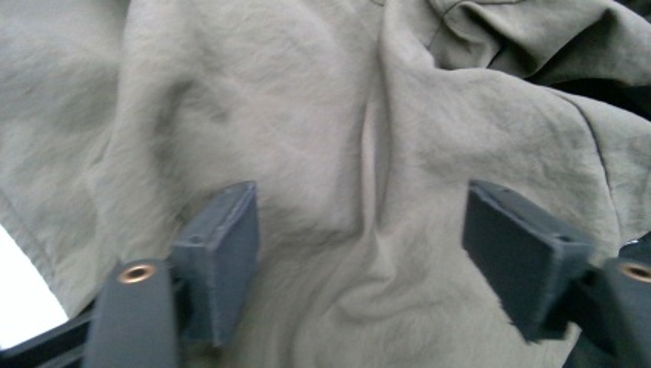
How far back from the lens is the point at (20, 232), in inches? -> 5 inches.
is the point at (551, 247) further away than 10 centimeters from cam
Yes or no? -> No.
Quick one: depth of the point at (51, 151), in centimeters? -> 14 centimeters.
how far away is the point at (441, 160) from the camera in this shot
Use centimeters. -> 14 centimeters.
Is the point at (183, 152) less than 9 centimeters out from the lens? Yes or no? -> No.
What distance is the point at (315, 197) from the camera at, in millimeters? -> 144 millimeters.
